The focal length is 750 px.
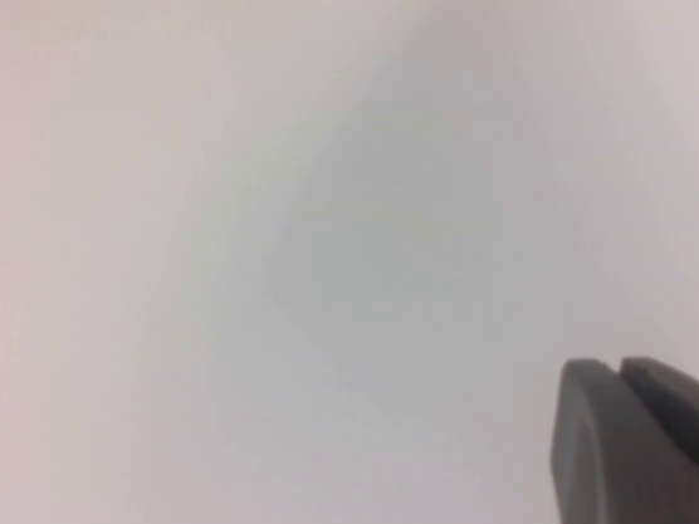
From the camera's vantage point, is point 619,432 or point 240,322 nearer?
point 619,432

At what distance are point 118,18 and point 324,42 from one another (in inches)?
6.19

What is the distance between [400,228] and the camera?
54.4cm

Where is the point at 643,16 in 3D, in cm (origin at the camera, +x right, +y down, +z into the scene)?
(18.8, -15.7, 49.8)

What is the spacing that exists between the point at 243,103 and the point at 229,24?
59 mm

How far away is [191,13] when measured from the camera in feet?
1.848

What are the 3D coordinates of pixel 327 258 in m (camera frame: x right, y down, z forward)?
(-0.016, -0.003, 0.553)

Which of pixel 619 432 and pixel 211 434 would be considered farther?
pixel 211 434

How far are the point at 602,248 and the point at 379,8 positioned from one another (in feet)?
0.745

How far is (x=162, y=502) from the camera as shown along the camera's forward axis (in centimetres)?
57.1

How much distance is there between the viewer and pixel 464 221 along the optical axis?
0.534 meters

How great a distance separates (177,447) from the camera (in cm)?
57.1

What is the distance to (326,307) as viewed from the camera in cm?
55.2

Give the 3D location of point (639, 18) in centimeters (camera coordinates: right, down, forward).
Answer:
(18.6, -15.7, 49.9)

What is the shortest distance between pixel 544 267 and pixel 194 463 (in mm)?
295

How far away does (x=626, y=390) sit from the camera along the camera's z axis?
103 millimetres

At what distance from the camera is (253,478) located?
1.838 feet

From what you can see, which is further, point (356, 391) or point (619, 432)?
point (356, 391)

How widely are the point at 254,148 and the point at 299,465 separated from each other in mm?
236

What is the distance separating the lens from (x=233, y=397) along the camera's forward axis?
1.851 feet

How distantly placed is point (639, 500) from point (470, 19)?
497mm
